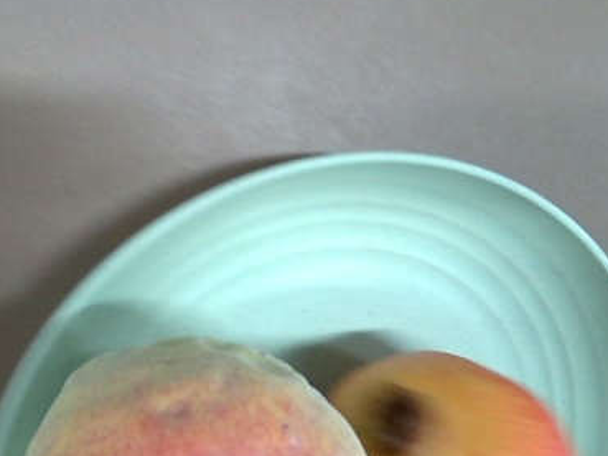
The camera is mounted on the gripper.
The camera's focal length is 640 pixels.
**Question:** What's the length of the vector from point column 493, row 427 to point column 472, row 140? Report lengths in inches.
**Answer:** 3.7 in.

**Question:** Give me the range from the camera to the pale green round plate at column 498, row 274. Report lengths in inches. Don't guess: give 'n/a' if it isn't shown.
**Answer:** 8.6 in.

